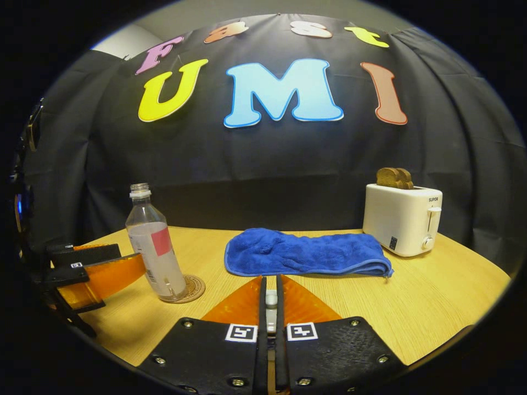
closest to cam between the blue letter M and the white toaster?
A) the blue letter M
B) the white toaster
B

